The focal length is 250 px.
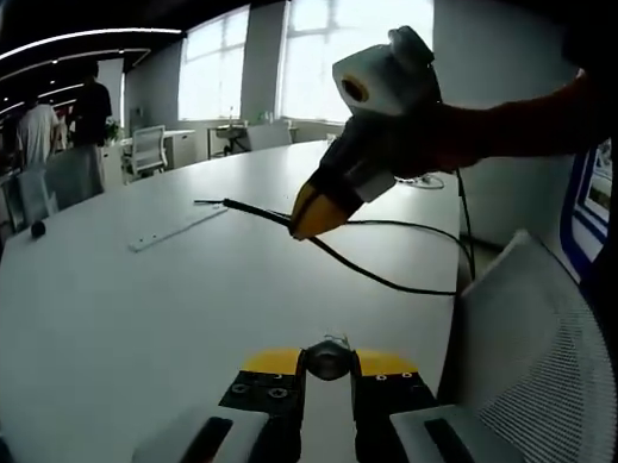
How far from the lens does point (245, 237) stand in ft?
1.736

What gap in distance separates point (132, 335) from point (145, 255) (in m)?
0.218

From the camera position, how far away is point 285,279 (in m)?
0.410

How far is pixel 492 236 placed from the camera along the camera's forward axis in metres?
1.972

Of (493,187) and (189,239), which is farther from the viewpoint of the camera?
(493,187)

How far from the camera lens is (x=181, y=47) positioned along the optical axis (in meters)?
3.444

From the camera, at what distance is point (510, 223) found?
1.823 metres

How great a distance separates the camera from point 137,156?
8.505 ft

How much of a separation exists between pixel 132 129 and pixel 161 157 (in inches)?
155.15

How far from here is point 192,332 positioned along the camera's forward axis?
29.0 centimetres

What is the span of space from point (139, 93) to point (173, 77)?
1820mm

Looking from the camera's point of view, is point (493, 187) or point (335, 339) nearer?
point (335, 339)

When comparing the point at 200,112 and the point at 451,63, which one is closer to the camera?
the point at 451,63

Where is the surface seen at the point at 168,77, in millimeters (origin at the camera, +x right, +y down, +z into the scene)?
(-2958, -3158, 3893)

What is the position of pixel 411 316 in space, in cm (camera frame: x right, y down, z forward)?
(15.1, 12.6, 33.7)

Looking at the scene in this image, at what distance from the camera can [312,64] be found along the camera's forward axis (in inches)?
97.39

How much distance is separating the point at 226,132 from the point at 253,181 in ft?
8.387
